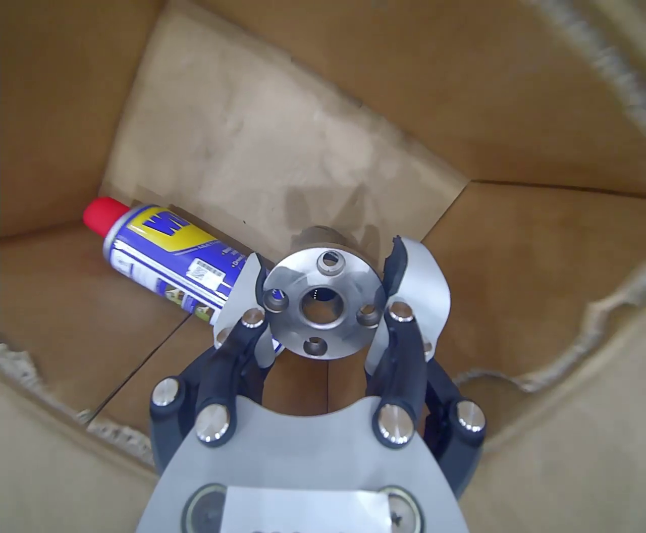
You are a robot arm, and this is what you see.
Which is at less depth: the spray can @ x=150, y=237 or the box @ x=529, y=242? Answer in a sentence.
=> Comparing the spray can @ x=150, y=237 with the box @ x=529, y=242, the nearer to the camera is the box.
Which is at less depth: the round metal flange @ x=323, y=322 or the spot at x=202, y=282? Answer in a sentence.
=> Comparing the round metal flange @ x=323, y=322 with the spot at x=202, y=282, the nearer to the camera is the round metal flange @ x=323, y=322.
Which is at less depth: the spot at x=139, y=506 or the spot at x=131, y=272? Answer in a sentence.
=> Comparing the spot at x=139, y=506 with the spot at x=131, y=272, the nearer to the camera is the spot at x=139, y=506.
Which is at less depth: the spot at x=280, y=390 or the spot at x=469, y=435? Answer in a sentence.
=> Comparing the spot at x=280, y=390 with the spot at x=469, y=435, the nearer to the camera is the spot at x=469, y=435.
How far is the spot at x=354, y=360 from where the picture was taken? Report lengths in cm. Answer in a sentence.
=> Along the camera's viewing axis, the spot at x=354, y=360 is 20.9 cm out.
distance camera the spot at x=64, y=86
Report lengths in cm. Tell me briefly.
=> The depth of the spot at x=64, y=86 is 14.8 cm.
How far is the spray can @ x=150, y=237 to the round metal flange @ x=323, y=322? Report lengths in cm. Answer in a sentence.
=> In the real scene, the spray can @ x=150, y=237 and the round metal flange @ x=323, y=322 are separated by 14.8 cm, point to point.
